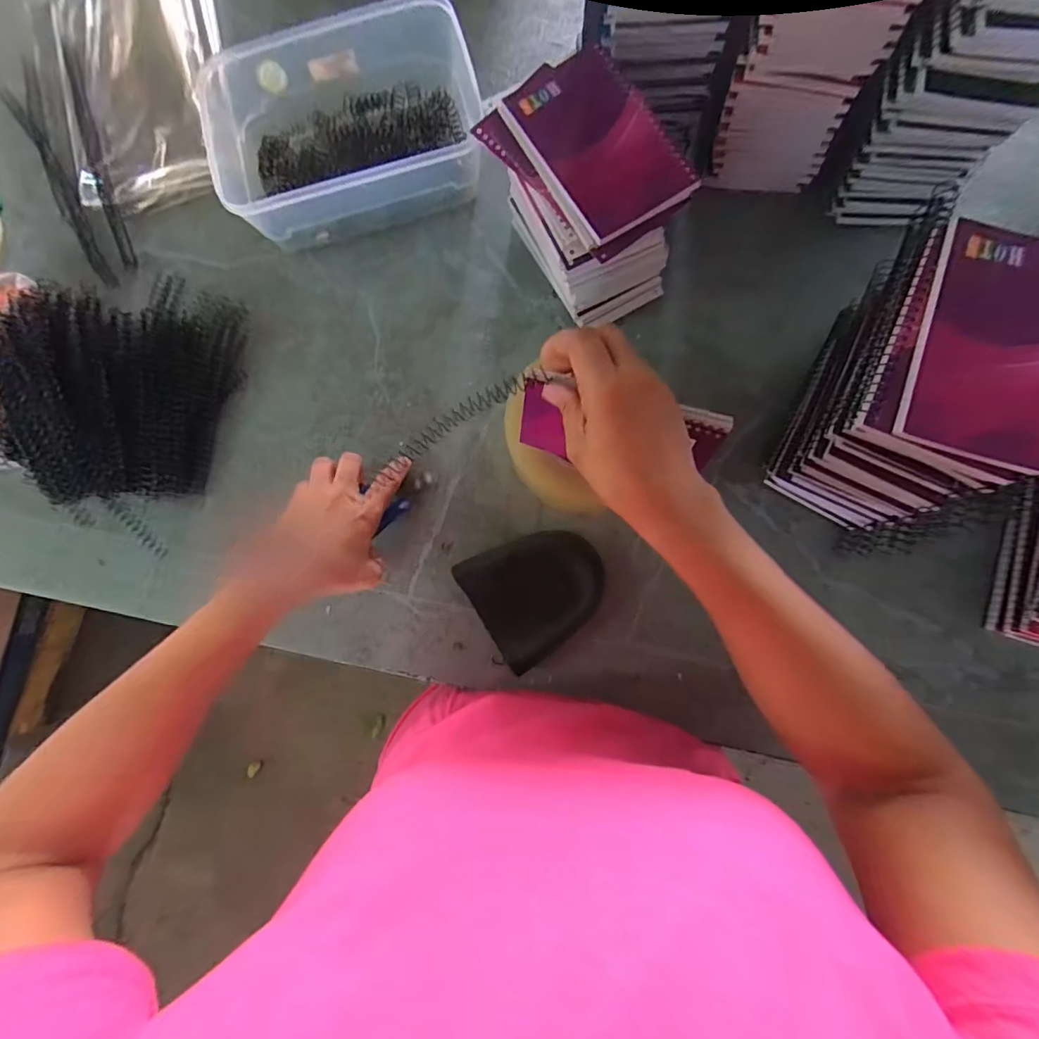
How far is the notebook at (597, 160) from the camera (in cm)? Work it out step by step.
Edges: (540, 66), (644, 221)
Actual size ≈ 13.0 cm
Size in the image = √((644 − 540)² + (221 − 66)²) = 187 px
Focal length ≈ 500 px
Distance from the camera = focal length × actual size / size in the image = 500 × 13.0 / 187 = 34.8 cm
